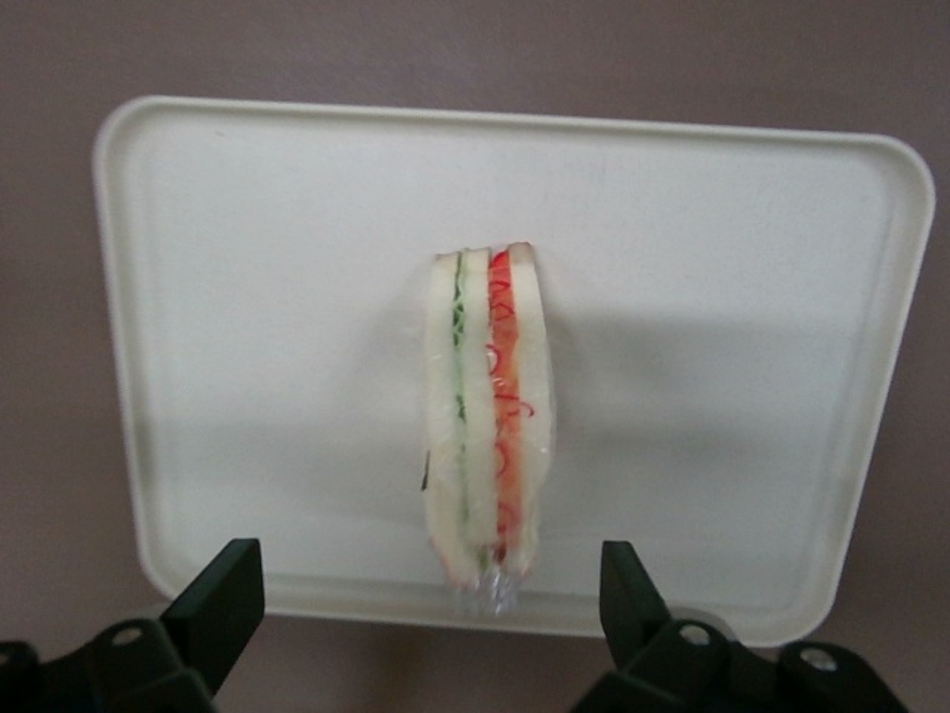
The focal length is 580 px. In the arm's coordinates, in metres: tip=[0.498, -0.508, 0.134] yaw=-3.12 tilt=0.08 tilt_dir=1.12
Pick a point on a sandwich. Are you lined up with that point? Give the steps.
Sandwich: pixel (487, 432)
Spot straight below the gripper: (449, 477)
Offset right in the image ≈ 0.013 m
Offset up in the image ≈ 0.014 m
Image right, in the arm's axes = (cos(yaw), sin(yaw)) = (cos(-3.12), sin(-3.12)) = (-1.000, -0.022)
Image up, in the arm's axes = (-sin(yaw), cos(yaw)) = (0.022, -1.000)
Move = offset right × image right + offset up × image up = 0.013 × (-1.000, -0.022) + 0.014 × (0.022, -1.000) = (-0.013, -0.014) m
Target = tip + move = (0.498, -0.508) + (-0.013, -0.014) = (0.485, -0.522) m
Length of the move = √((-0.013)² + (-0.014)²) = 0.019 m
Lined up (within 0.02 m)? 0.019 < 0.02, so yes
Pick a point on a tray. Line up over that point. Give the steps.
Tray: pixel (266, 297)
Spot straight below the gripper: (449, 477)
Offset right in the image ≈ -0.096 m
Offset up in the image ≈ 0.055 m
Image right, in the arm's axes = (cos(yaw), sin(yaw)) = (cos(-3.12), sin(-3.12)) = (-1.000, -0.022)
Image up, in the arm's axes = (-sin(yaw), cos(yaw)) = (0.022, -1.000)
Move = offset right × image right + offset up × image up = -0.096 × (-1.000, -0.022) + 0.055 × (0.022, -1.000) = (0.097, -0.053) m
Target = tip + move = (0.498, -0.508) + (0.097, -0.053) = (0.595, -0.561) m
Length of the move = √(0.097² + (-0.053)²) = 0.111 m
Already lined up (within 0.02 m)? 0.111 ≥ 0.02, so no
